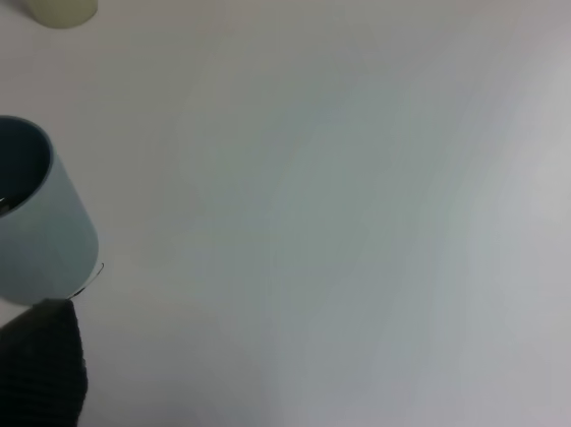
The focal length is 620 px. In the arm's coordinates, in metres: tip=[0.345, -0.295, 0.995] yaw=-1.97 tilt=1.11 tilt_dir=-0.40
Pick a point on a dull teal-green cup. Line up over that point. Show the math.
Dull teal-green cup: pixel (36, 227)
Where the gripper would land: below the picture
Error right in the picture ~ -0.113 m
Error up in the picture ~ 0.101 m
Picture right, in the arm's axes = (cos(yaw), sin(yaw)) = (cos(-1.97), sin(-1.97)) = (-0.389, -0.921)
Picture up, in the arm's axes = (-sin(yaw), cos(yaw)) = (0.921, -0.389)
Move = error right * picture right + error up * picture up = -0.113 * (-0.389, -0.921) + 0.101 * (0.921, -0.389) = (0.137, 0.065) m
New position = tip + move = (0.345, -0.295) + (0.137, 0.065) = (0.482, -0.230) m
Distance to move = sqrt(0.137**2 + 0.065**2) = 0.152 m
Lined up before the move (within 0.02 m)? 0.152 >= 0.02, so no
